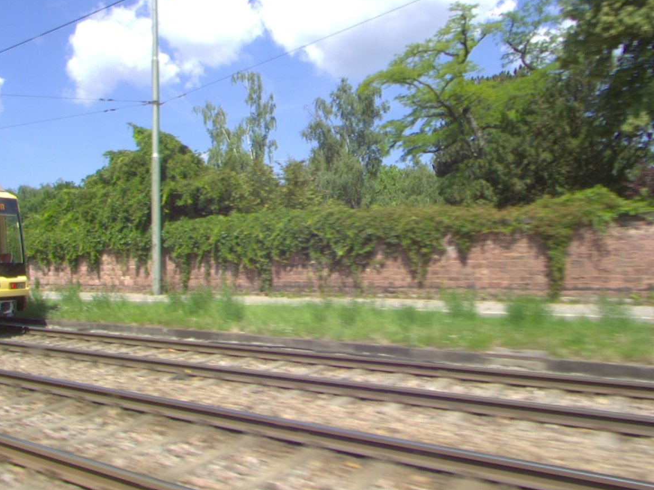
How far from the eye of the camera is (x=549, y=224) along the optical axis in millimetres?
13923

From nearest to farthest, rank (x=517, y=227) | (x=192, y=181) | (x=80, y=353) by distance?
(x=80, y=353)
(x=517, y=227)
(x=192, y=181)

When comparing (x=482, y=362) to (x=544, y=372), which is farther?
(x=482, y=362)

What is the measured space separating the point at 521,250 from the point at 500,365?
302 inches

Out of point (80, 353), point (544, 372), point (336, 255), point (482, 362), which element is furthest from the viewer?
point (336, 255)

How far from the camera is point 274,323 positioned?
1026 cm

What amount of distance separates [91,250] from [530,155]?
1801 centimetres

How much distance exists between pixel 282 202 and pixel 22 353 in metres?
12.9

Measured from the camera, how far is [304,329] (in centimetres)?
970

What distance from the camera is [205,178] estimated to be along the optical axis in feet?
66.9

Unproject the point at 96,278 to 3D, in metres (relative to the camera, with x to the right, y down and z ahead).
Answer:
(-9.47, 1.32, 22.34)

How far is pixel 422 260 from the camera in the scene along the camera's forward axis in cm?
1562

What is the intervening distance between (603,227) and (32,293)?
521 inches

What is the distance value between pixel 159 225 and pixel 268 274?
482 centimetres

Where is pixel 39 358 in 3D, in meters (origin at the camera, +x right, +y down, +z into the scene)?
(-4.59, 1.74, 8.61)

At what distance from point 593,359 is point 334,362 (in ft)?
11.1

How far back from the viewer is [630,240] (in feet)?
43.6

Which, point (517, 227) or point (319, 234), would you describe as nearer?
point (517, 227)

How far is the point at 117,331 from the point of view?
38.2ft

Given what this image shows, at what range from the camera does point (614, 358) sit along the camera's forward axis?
22.7 ft

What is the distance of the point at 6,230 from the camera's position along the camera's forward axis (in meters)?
13.4

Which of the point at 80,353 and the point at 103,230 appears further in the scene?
the point at 103,230

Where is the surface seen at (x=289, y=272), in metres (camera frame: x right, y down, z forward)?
(-1.24, 0.86, 17.88)
